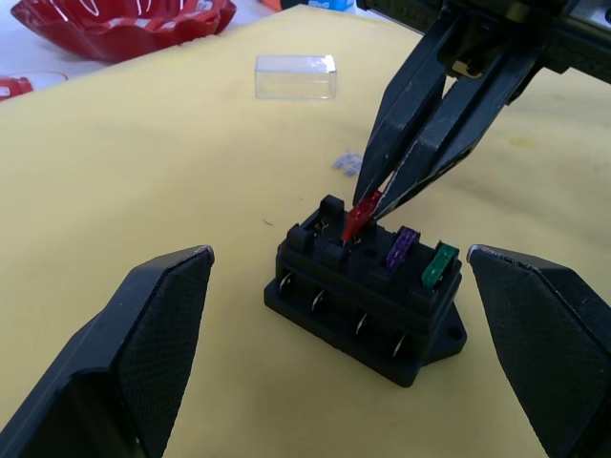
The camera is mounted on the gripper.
Prompt: Which is closer: the pale fuse at column 347, row 162, the purple fuse at column 400, row 248?
Response: The purple fuse, by the look of it.

Prompt: What is the distance between the camera and the point at column 256, row 273? (Unit: cm) No need to be exact.
Response: Close to 17cm.

Prompt: how far away is the red fuse at column 358, row 218 from the black fuse box at column 368, row 297
(Unit: cm) No need to be exact.
Response: It comes to 3cm.

Prompt: If I'm looking through this camera, how far away is the green fuse at column 439, row 266? (Unit: cm) No need to be exact.
Response: The camera is 13cm from the green fuse at column 439, row 266.

Prompt: Give me the range from the camera to the black fuse box at column 368, row 297. (Unit: cm) No need to be exact.
Response: The black fuse box at column 368, row 297 sits about 13cm away.

Prompt: As seen in the photo, which lies farther from the camera: the red fuse at column 358, row 218 or the point at column 137, row 322?
Response: Farther: the red fuse at column 358, row 218

Prompt: depth check: the point at column 535, row 290 vs the point at column 456, row 251, which is farther
Response: The point at column 456, row 251 is the farther one.

Prompt: depth from camera for the point at column 516, row 364
(Unit: cm) No need to be exact.
Response: About 8cm from the camera.

